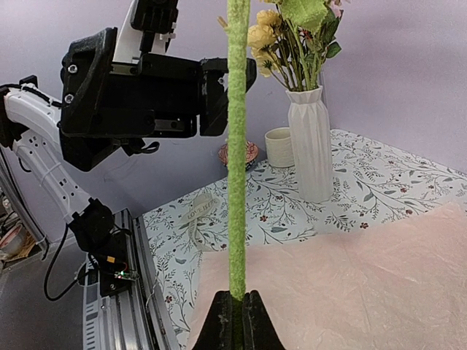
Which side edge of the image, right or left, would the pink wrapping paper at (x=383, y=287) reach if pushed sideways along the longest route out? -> left
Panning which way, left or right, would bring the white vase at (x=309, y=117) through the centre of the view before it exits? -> right
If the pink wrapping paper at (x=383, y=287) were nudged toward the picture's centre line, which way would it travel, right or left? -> left
